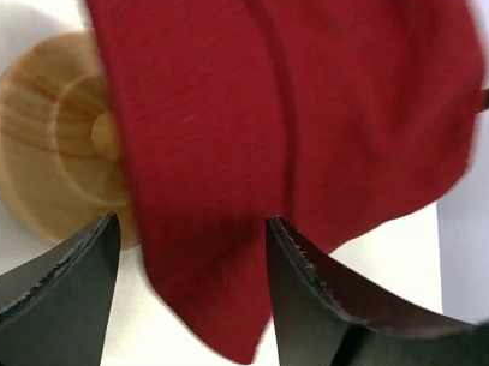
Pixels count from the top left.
How far in the gripper's pointing direction does the red hat at (286, 115) lie beyond the fingertips? Answer in cm.
Answer: 3
For the next grasp on the red hat at (286, 115), shift left or shift right?
Answer: right
